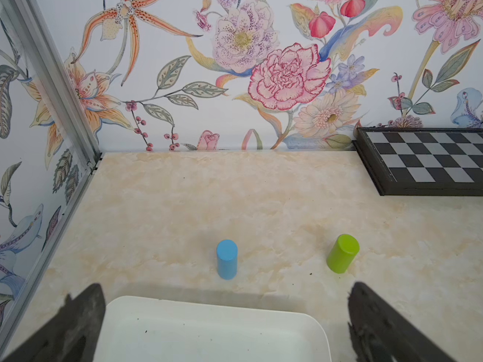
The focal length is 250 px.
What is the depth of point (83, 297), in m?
0.084
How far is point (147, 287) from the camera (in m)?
0.363
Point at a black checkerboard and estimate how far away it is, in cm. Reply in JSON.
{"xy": [417, 161], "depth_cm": 49.3}
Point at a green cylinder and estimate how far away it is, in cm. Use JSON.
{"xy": [346, 248], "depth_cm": 34.3}
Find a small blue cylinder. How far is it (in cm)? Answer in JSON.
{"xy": [226, 248], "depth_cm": 34.4}
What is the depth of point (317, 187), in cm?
49.7
